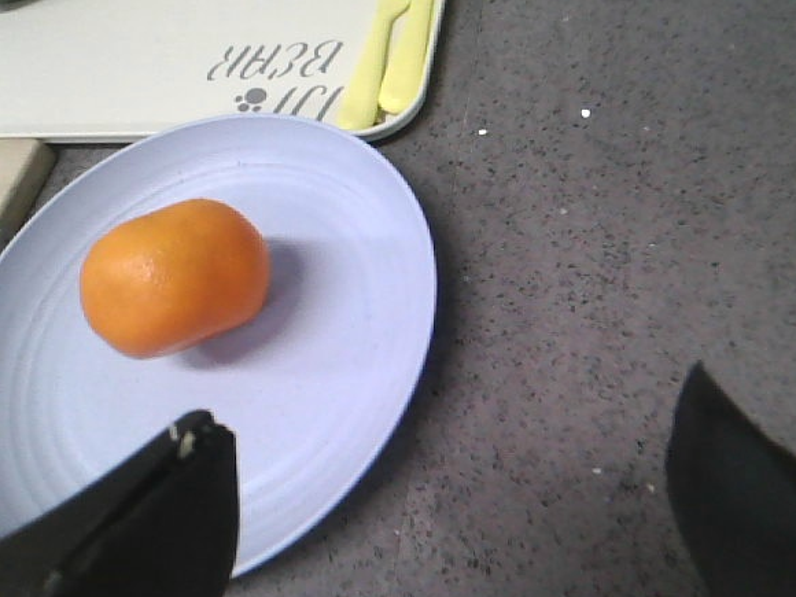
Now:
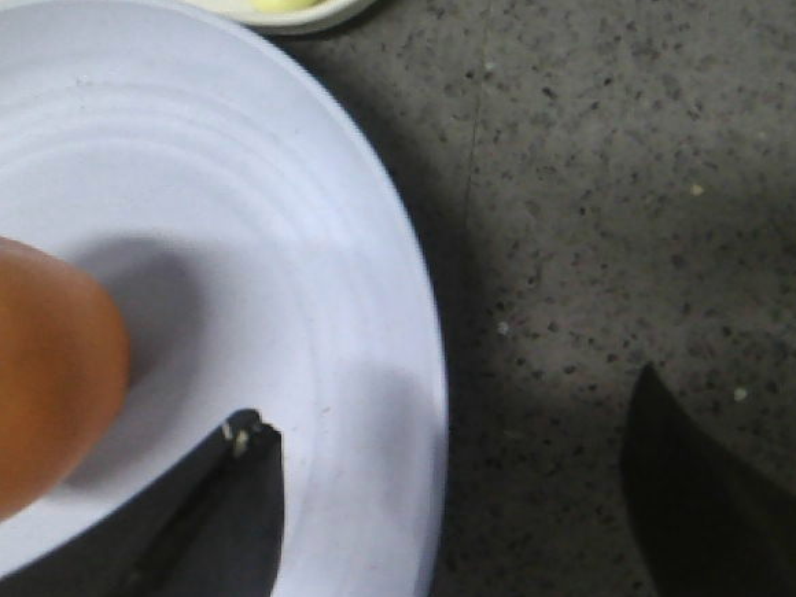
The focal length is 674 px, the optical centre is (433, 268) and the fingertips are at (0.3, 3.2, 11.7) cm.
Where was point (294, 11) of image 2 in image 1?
[361, 129]
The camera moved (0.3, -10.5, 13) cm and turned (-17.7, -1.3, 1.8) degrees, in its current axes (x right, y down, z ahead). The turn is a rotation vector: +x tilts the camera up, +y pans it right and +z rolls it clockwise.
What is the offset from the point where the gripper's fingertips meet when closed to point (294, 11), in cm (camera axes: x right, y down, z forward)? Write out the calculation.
Same point in image 1: (361, 129)
Lens distortion: small
With the camera's turn undone = (361, 129) rotated by (17.7, 1.3, -1.8) degrees = (360, -108)
Parallax in y = -108 - 11 = -119 px
Pixels from centre = -108 - 268 = -376 px
Depth = (focal length · move down - pixels from centre · move ahead) / parallax = (674 · (-10.5) - (-376) · 13) / (-119) = (-7077 - (-4888)) / (-119) = -2189 / (-119) = 18.4 cm
Right of the camera = (x - centre x) · depth / focal length = (294 - 433) · 18.4 / 674 = -3.8 cm
Down from the camera = (y - centre y) · depth / focal length = (11 - 268) · 18.4 / 674 = -7.0 cm
Offset = (right, down, depth) - fingertips = (-3.8, -7.0, 18.4) - (0.3, 3.2, 11.7) = (-4.1, -10.2, 6.7) cm
If I closed now, would that point be between the fingertips? no
